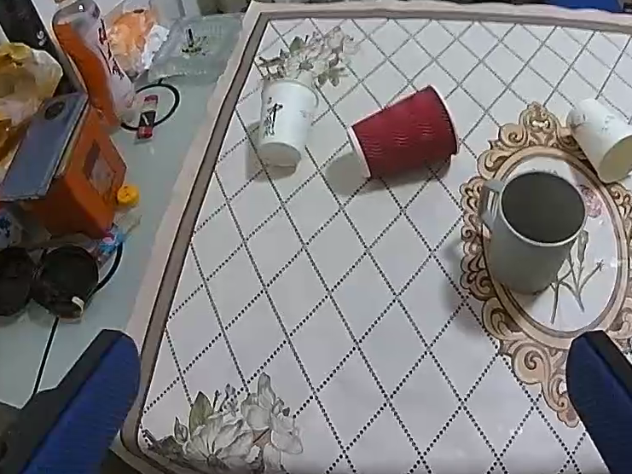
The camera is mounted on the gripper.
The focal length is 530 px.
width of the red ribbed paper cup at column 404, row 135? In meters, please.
0.073 meters

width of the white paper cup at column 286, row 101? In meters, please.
0.060 meters

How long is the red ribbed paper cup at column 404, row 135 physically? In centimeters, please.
10.6 centimeters

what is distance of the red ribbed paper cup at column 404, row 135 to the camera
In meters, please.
0.561 meters

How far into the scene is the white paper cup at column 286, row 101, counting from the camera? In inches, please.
24.1 inches

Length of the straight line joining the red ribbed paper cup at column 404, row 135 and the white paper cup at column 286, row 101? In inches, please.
5.9 inches

